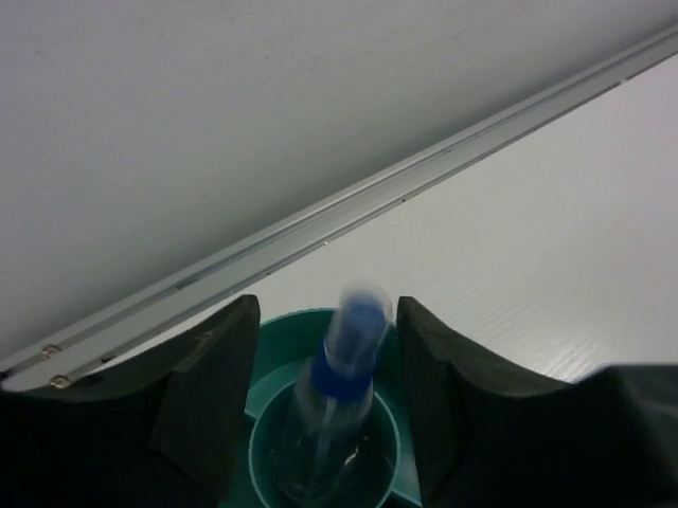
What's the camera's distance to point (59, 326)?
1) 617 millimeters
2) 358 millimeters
2

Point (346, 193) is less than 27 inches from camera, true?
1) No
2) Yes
2

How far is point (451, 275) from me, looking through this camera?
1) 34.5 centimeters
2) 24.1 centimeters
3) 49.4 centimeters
1

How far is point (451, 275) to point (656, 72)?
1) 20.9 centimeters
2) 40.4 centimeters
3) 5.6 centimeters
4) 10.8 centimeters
2

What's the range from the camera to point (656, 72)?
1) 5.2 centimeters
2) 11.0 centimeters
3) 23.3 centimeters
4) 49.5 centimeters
4

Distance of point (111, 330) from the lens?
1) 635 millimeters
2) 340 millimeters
2

